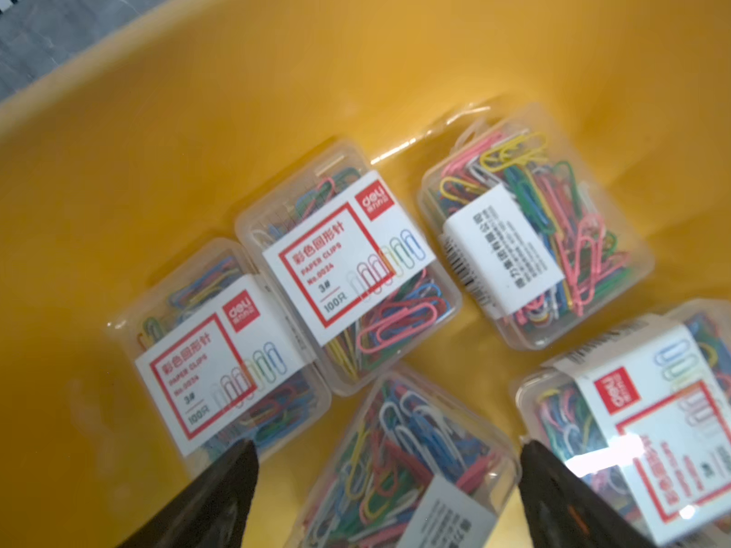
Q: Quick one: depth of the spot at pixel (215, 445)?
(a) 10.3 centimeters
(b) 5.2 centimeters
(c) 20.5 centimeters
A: a
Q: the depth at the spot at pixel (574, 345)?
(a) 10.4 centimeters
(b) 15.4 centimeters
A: a
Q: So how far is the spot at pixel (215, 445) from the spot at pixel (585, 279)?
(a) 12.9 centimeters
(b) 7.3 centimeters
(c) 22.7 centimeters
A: a
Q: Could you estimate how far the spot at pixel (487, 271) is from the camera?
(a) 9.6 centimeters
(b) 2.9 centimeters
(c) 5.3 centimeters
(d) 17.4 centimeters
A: a
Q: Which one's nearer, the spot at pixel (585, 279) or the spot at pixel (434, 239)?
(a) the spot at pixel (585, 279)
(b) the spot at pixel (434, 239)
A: a
